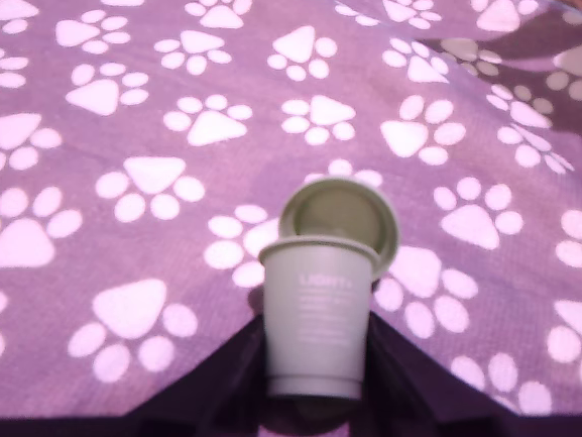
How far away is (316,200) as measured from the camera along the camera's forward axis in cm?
14.4

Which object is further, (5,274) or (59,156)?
(59,156)

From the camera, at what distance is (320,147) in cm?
17.9

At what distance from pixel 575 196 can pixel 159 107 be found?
159 mm

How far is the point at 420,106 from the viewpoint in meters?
0.190

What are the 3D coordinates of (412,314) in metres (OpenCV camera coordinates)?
(0.037, 0.029, 0.140)

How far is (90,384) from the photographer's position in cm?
12.0

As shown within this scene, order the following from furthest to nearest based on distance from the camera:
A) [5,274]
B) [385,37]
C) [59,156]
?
[385,37] > [59,156] > [5,274]

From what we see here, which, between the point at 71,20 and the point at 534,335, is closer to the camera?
the point at 534,335

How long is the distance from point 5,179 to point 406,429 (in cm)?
14.6

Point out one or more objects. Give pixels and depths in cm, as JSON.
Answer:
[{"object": "table", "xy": [151, 103], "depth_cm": 18.4}]

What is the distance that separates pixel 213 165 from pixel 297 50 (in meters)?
0.078

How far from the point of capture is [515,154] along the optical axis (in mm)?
173

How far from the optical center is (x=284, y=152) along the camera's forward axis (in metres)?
0.176

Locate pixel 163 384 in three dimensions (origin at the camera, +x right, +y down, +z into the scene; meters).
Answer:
(-0.034, 0.044, 0.122)

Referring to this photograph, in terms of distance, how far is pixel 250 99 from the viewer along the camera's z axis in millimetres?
191

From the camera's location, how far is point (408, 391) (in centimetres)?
8.8

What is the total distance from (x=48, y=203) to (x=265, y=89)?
0.315 ft
